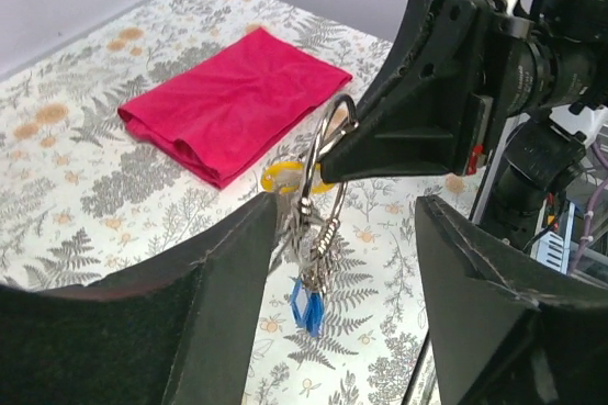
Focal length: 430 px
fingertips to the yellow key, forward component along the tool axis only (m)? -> 0.050 meters
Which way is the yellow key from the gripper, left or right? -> Left
